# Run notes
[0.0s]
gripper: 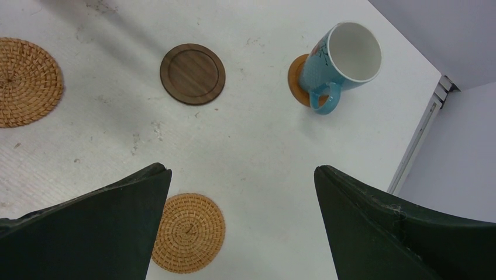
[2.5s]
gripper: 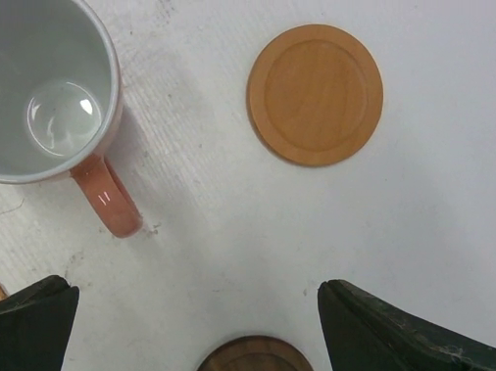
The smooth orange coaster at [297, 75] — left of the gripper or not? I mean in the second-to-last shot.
no
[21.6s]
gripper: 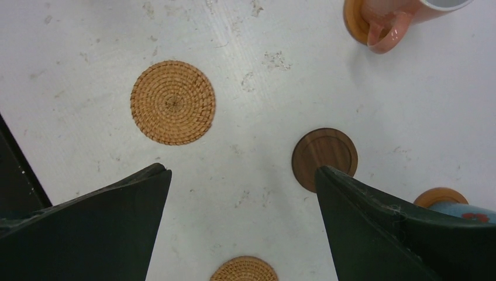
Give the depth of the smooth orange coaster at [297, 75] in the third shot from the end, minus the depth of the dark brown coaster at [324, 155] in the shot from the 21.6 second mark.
6.5 centimeters
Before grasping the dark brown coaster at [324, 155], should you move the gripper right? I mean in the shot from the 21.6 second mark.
yes
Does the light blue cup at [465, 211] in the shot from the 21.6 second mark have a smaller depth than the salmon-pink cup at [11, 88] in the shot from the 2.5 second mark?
no
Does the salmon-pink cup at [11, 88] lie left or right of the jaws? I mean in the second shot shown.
left
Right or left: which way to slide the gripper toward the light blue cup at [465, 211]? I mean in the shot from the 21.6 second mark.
right
